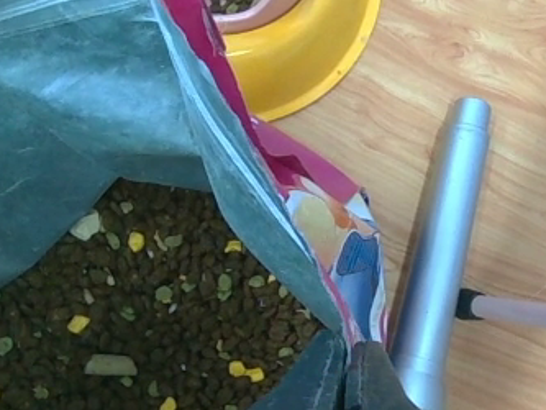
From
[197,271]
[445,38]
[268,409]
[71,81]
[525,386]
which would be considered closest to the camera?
[268,409]

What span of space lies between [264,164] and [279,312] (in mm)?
194

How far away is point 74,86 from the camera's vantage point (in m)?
0.197

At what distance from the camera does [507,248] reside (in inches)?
17.64

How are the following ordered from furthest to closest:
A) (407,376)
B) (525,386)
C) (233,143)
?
1. (525,386)
2. (407,376)
3. (233,143)

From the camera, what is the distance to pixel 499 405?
0.425 metres

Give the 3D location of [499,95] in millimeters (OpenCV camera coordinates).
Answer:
(156, -75, 472)

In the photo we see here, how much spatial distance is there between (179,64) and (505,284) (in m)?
0.341

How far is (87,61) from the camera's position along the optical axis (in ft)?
0.618

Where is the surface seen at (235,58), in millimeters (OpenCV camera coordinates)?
(-20, -86, 435)

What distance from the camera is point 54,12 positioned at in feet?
0.577

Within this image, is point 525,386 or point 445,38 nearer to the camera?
point 525,386

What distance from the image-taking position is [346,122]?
46.9 centimetres

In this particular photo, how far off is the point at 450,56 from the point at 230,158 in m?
0.363

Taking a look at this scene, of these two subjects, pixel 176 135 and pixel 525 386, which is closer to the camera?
pixel 176 135

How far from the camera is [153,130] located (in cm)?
20.6

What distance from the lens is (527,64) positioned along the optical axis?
1.567 ft

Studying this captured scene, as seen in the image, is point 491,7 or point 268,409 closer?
point 268,409

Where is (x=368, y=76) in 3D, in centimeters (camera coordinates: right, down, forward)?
(6.5, -8.6, 47.6)

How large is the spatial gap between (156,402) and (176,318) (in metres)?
0.042

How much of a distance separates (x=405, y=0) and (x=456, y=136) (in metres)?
0.111

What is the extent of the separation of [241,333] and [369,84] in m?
0.211

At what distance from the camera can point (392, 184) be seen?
459mm
